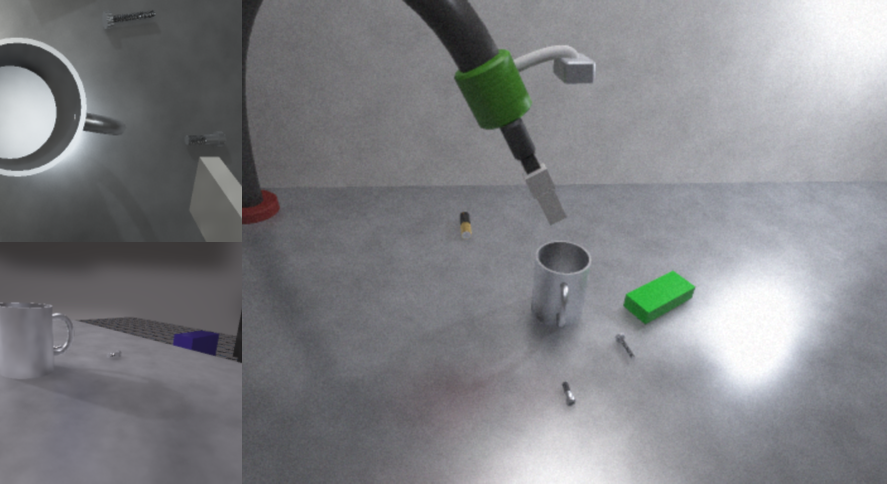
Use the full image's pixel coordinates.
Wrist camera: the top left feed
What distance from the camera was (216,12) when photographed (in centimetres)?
38.4

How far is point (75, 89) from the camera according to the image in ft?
0.832

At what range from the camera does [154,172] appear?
365 mm

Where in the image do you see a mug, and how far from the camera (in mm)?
(20, 108), 329 mm

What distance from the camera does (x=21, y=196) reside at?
332 millimetres

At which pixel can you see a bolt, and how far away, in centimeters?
[126,17], 35.0 centimeters
